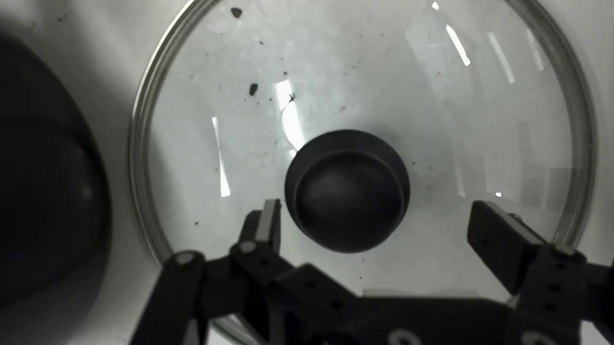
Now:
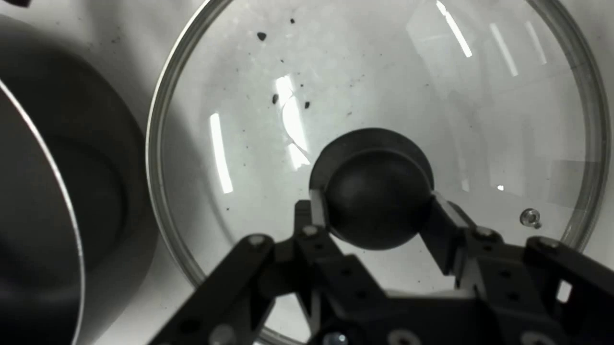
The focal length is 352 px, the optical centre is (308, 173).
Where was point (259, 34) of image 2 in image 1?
[233, 10]
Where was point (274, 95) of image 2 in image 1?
[252, 84]
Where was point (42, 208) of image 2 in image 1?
out of view
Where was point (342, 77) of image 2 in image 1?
[334, 63]
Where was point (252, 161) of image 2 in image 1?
[226, 165]
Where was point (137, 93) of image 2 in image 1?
[89, 82]
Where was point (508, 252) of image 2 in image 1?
on the gripper
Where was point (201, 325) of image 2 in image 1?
on the gripper
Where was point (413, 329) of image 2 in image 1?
on the gripper
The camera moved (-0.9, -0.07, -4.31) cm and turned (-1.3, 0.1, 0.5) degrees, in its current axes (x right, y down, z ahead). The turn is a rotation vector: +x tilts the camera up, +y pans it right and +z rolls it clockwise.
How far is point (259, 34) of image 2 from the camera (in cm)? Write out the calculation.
Match in image 1: (233, 10)
Lens distortion: small
With the camera's turn undone = (233, 10) rotated by (1.3, -0.1, -0.5) degrees = (230, 1)
Parallax in y = 1 − 34 = -33 px
Pixels from centre = 1 − 173 = -172 px
Depth = (focal length × move down − pixels from centre × move ahead) ÷ parallax = (352 × (-0.07) − (-172) × (-4.31)) ÷ (-33) = (-24.64 − 741.32) ÷ (-33) = -765.96 ÷ (-33) = 23.2 cm
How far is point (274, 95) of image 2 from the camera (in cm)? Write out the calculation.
Match in image 1: (252, 84)
Lens distortion: small
With the camera's turn undone = (252, 84) rotated by (1.3, -0.1, -0.5) degrees = (250, 76)
Parallax in x = 250 − 274 = -24 px
Pixels from centre = 250 − 308 = -58 px
Depth = (focal length × move right − pixels from centre × move ahead) ÷ parallax = (352 × (-0.9) − (-58) × (-4.31)) ÷ (-24) = (-316.8 − 249.98) ÷ (-24) = -566.78 ÷ (-24) = 23.6 cm
